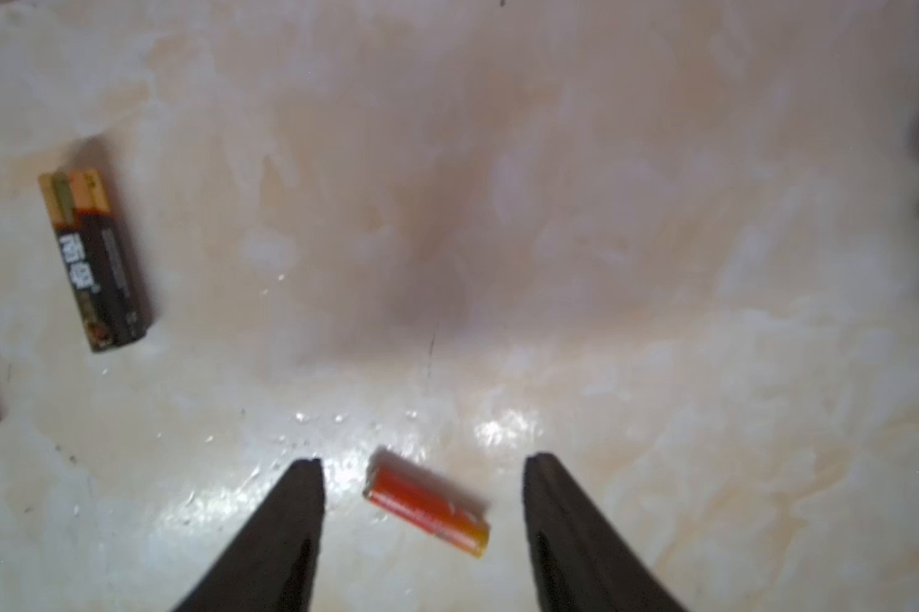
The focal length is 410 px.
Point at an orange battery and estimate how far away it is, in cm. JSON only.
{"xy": [404, 497], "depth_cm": 13.7}
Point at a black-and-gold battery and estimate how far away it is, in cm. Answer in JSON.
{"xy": [75, 199], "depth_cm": 11.8}
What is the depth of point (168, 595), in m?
0.14
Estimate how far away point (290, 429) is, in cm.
13.8
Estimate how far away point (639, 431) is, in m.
0.14
